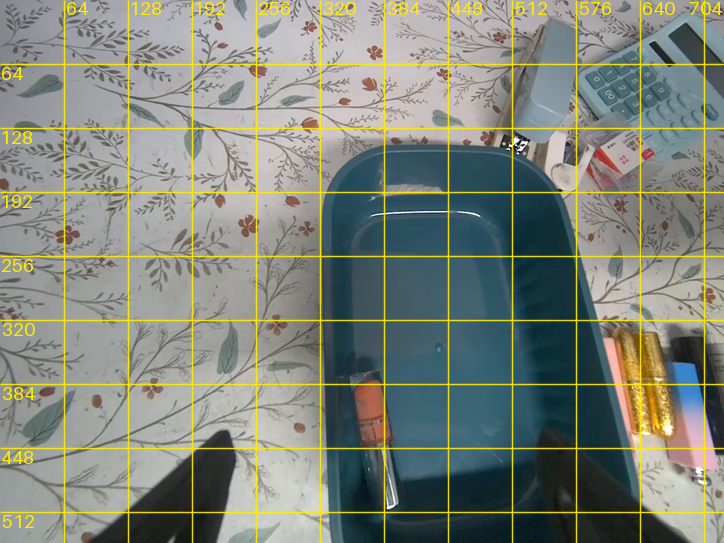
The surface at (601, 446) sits eighteen centimetres from the camera.
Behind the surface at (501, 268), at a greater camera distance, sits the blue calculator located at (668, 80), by five centimetres.
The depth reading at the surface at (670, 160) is thirty centimetres.
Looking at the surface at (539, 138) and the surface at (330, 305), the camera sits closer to the surface at (330, 305).
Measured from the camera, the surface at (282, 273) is twenty-four centimetres away.
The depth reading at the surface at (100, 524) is nineteen centimetres.
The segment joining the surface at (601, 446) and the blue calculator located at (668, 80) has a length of thirty-six centimetres.
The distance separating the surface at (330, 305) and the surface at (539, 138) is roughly twenty-one centimetres.
